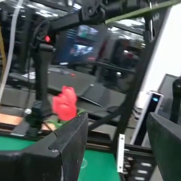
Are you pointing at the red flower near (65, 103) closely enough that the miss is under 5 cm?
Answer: no
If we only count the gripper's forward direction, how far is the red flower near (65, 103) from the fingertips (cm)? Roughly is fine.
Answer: 23 cm
